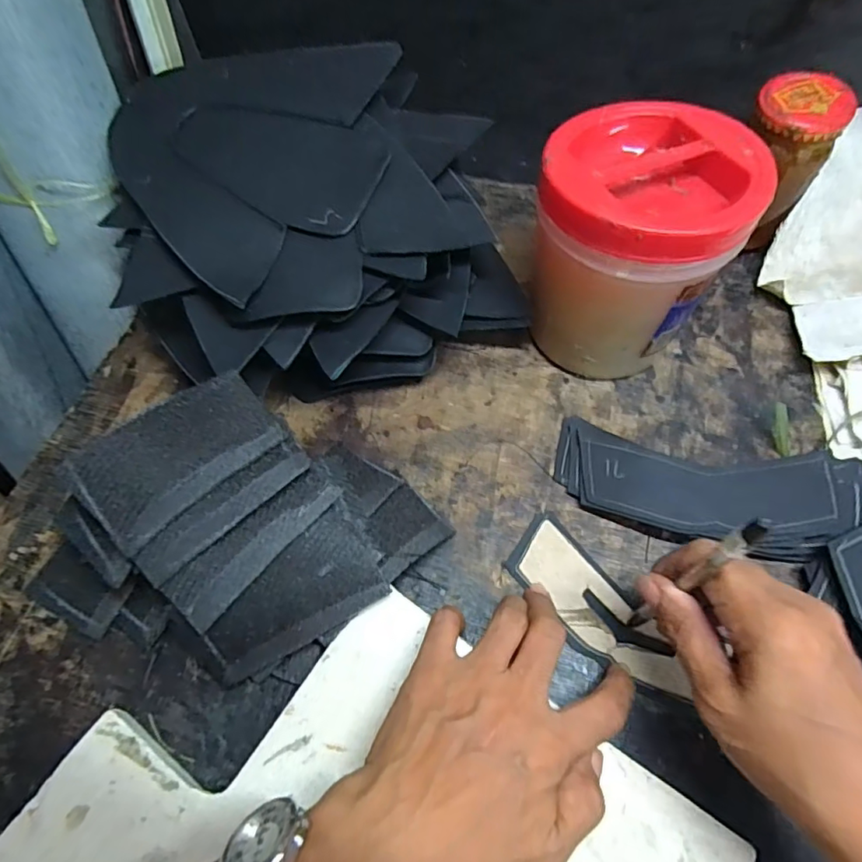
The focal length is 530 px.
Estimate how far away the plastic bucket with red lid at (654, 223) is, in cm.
34.5
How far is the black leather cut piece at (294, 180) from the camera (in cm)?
35.7
